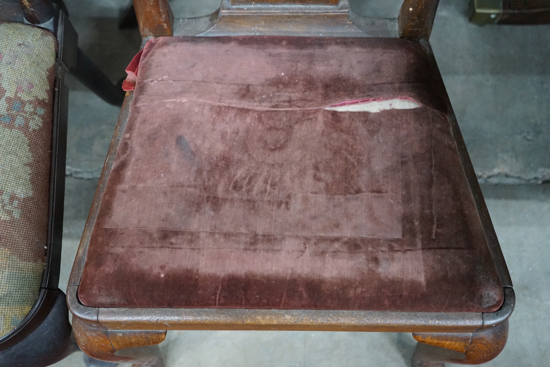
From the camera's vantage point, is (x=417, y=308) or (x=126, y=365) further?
(x=126, y=365)

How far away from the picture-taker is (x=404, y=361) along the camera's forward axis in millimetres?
1231

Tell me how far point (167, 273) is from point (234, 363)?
0.68 meters

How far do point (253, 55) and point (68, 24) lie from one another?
47cm

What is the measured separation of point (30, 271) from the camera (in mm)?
771

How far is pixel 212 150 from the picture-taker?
757 mm

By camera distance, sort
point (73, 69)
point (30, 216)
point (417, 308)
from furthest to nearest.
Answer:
point (73, 69)
point (30, 216)
point (417, 308)

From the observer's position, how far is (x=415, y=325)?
667 millimetres

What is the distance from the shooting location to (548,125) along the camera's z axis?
5.02 feet

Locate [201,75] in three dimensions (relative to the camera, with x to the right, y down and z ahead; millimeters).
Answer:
(-137, -201, 815)

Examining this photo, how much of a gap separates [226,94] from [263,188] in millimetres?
198

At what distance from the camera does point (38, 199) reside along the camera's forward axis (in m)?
0.83

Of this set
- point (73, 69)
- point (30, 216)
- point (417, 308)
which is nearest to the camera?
point (417, 308)

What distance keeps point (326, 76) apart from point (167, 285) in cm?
47

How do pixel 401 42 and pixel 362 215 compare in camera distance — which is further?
pixel 401 42

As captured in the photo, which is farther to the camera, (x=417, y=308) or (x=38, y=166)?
(x=38, y=166)

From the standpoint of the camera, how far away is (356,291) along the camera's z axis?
0.66 meters

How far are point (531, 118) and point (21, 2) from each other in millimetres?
1574

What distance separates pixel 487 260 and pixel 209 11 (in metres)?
1.41

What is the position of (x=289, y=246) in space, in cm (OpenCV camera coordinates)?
(2, 10, 68)

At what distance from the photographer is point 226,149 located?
2.49 feet

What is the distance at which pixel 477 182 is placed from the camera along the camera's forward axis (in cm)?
74

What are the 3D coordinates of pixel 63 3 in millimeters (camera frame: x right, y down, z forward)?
(-754, -643, 1559)
